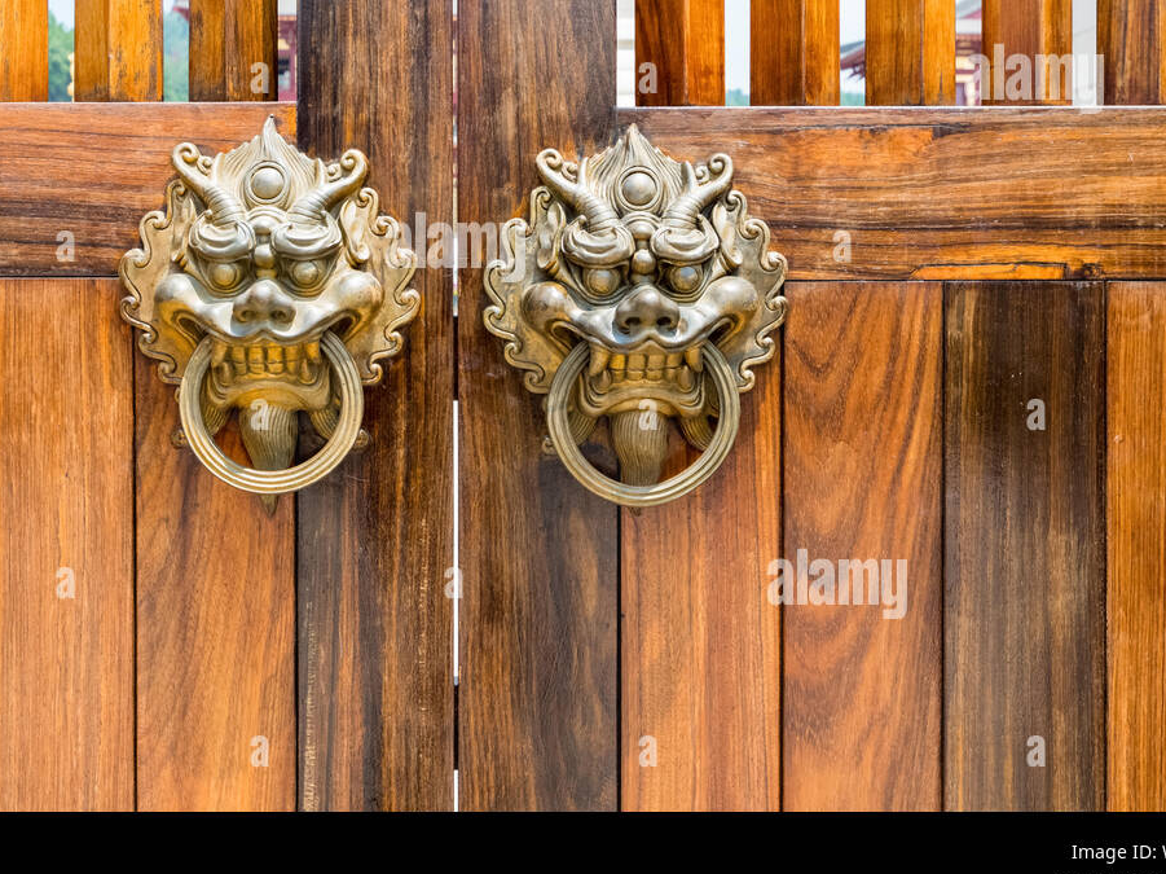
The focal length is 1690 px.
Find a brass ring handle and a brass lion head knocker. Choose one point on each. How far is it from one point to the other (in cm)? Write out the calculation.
Brass ring handle: at (641, 490), depth ≈ 112.2 cm
Brass lion head knocker: at (636, 308), depth ≈ 109.2 cm
Difference across the image ≈ 12.1 cm
Depth difference = 112.2 - 109.2 = 3.0 cm
Distance = √(difference across the image² + depth difference²) = √(12.1² + 3.0²) = 12.5 cm
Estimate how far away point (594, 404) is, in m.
1.124
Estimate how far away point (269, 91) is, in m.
1.168
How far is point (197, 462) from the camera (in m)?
1.159
